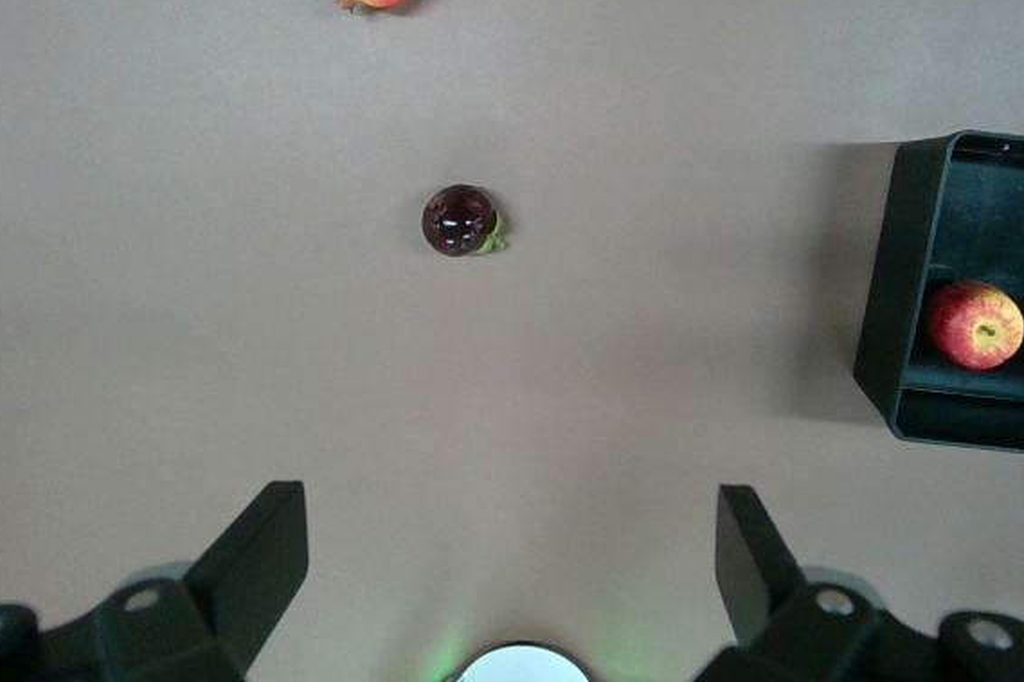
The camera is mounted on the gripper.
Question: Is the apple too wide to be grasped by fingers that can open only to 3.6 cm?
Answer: yes

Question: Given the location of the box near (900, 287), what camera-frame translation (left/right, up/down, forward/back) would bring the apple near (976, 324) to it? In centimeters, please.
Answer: left 6.4 cm; up 3.1 cm; back 0.4 cm

